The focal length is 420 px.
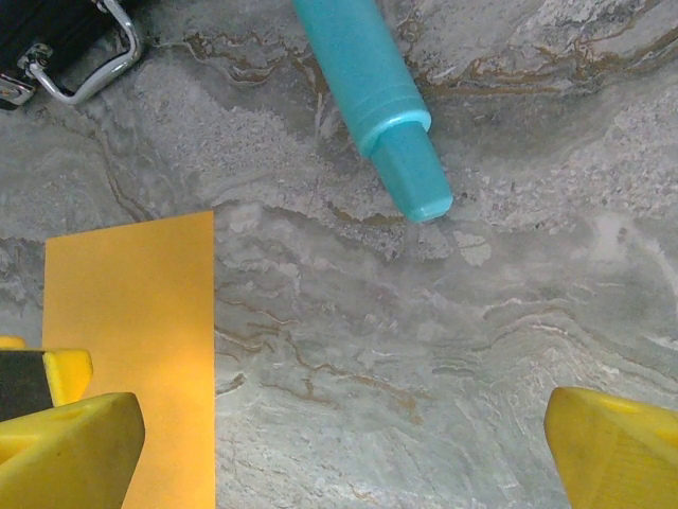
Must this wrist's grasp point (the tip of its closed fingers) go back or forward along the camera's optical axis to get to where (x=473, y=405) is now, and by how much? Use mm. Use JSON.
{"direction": "forward", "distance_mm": 69}

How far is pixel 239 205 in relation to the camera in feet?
0.759

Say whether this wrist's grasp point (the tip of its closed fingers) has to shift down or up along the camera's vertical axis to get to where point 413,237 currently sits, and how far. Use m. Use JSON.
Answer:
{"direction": "up", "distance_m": 0.043}

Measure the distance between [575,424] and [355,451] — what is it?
12.4 cm

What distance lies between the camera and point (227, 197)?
237 mm

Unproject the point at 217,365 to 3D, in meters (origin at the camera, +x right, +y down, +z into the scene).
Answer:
(-0.069, 0.062, 0.233)

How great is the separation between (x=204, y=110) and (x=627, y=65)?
213mm

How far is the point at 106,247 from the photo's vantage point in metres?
0.296

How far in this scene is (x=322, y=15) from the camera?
171 mm

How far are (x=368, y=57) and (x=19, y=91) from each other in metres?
0.328

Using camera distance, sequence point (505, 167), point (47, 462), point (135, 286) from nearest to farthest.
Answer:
point (47, 462), point (505, 167), point (135, 286)

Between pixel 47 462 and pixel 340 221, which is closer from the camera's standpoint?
pixel 47 462

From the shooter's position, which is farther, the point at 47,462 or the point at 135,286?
the point at 135,286

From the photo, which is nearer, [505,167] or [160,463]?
[505,167]

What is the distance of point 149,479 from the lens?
0.257 m

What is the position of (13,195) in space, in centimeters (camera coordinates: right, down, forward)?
(-30.0, -5.4, 37.5)

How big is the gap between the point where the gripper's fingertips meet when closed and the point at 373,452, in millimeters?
104

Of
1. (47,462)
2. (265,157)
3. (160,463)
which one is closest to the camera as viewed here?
(47,462)

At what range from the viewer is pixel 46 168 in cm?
34.7

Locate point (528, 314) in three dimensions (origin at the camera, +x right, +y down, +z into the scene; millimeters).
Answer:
(70, 22, 154)

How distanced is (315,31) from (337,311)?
0.124 m

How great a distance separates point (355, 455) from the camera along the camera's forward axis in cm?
18.7

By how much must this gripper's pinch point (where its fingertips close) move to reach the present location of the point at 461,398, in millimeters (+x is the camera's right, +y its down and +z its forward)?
(47, 22, 72)

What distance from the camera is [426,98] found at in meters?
0.179

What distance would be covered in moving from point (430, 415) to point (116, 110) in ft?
0.965

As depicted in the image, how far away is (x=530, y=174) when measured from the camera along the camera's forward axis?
15.7 cm
